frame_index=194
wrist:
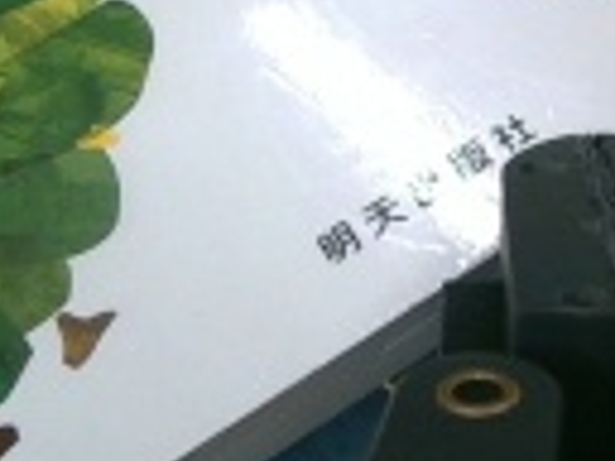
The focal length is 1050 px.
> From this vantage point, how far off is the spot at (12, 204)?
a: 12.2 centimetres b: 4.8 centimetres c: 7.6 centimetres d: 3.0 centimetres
a
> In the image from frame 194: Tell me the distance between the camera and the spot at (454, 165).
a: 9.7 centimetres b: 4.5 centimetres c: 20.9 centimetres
a
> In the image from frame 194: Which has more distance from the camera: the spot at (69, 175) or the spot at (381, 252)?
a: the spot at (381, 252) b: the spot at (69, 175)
b
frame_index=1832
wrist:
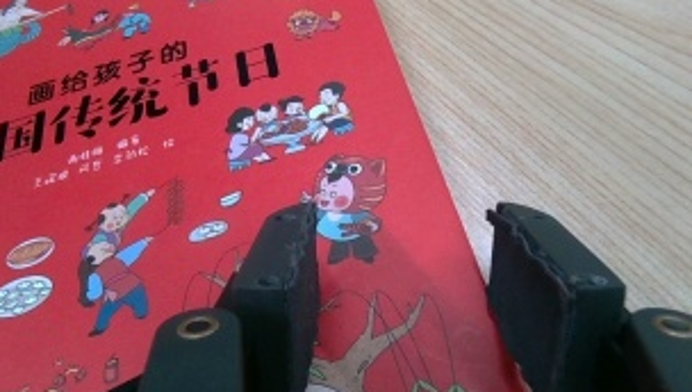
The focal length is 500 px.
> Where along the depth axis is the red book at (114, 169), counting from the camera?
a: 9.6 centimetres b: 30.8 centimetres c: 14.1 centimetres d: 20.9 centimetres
c
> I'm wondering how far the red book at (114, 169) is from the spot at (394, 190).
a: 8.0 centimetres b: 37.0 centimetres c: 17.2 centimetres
a
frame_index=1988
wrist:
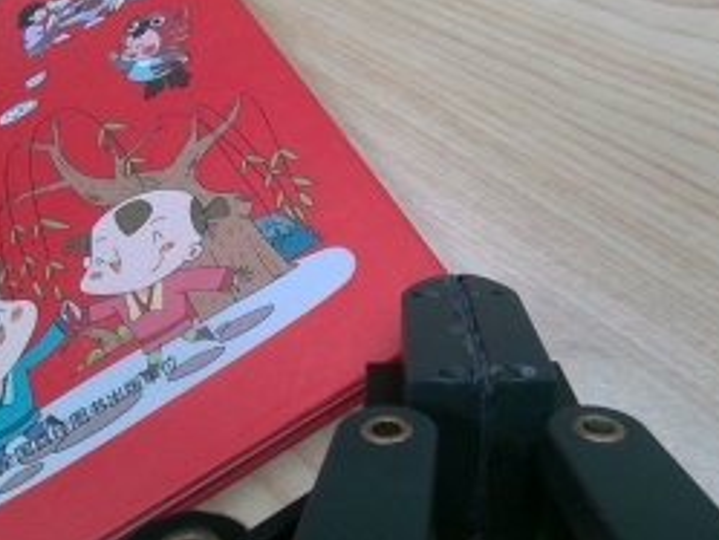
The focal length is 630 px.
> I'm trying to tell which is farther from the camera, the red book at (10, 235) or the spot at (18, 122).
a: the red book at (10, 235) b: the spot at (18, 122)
b
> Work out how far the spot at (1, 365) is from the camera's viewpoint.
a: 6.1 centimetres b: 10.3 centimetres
b
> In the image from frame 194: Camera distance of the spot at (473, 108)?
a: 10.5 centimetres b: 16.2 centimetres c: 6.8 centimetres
a
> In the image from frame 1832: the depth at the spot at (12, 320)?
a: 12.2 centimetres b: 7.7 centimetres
a
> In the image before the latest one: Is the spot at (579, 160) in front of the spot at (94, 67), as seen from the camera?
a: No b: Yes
b
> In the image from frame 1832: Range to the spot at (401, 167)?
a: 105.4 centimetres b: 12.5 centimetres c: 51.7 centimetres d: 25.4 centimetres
b
